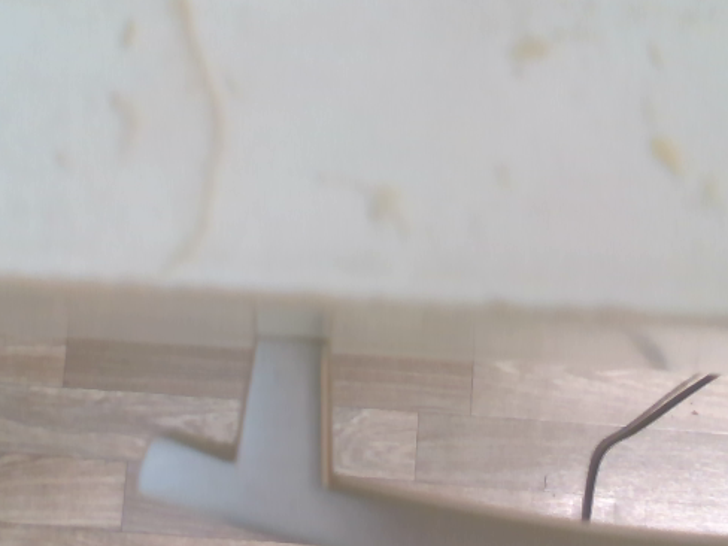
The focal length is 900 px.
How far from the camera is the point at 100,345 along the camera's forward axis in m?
0.884

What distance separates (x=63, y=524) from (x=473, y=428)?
1.328 feet

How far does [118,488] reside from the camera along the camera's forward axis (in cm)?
87.0

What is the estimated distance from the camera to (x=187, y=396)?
0.877 m

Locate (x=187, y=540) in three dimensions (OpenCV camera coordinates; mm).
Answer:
(-169, 256, 863)

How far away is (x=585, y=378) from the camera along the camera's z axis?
87.1 centimetres

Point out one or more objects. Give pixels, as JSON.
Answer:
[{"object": "handle", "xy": [490, 527]}]

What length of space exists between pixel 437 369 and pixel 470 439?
73 mm

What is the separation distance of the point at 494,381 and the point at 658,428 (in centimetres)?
15.8

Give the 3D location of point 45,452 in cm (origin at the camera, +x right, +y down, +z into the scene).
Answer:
(-30.9, 17.5, 87.5)

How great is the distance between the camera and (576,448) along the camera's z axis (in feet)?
2.836

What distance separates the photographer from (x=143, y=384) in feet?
2.886

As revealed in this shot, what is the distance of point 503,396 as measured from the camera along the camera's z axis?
0.871 metres

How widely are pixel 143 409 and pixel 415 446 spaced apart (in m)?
0.266

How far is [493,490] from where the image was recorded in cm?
86.2
